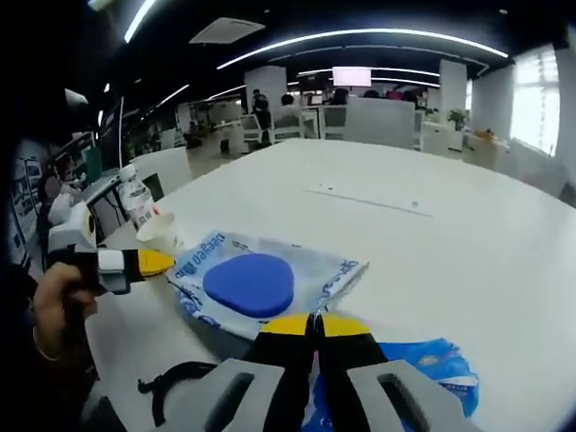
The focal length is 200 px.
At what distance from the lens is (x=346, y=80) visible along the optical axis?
8.229ft

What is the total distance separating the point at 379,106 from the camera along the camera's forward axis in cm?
102.1

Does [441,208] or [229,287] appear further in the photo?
[441,208]

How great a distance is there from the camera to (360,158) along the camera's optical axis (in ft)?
2.193

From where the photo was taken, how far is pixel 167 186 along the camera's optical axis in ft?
5.627

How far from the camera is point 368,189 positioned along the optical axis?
0.449 meters

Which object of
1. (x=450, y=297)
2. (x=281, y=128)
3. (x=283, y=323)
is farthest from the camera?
(x=281, y=128)

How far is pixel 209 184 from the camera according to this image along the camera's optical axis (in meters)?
0.615

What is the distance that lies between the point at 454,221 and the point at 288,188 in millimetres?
390

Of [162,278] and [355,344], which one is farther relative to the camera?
[162,278]

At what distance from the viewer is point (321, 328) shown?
9.2 centimetres

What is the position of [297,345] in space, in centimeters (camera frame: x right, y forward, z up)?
(0.3, 7.2, -5.4)

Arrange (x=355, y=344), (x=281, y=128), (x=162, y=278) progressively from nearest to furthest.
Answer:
1. (x=355, y=344)
2. (x=162, y=278)
3. (x=281, y=128)

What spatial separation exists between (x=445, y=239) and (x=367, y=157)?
475 millimetres

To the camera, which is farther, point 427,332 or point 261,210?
point 261,210

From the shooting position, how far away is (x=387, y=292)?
21.2cm

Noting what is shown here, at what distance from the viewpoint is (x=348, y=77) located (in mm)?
2466

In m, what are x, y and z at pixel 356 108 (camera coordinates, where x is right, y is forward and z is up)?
(0.421, 1.113, 0.699)

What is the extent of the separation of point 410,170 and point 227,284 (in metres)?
0.603

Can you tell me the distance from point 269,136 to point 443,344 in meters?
3.309

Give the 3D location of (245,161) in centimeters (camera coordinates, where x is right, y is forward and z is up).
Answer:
(-17.6, 78.6, 22.2)

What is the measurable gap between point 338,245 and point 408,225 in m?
0.142

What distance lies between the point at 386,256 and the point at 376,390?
25.2 cm
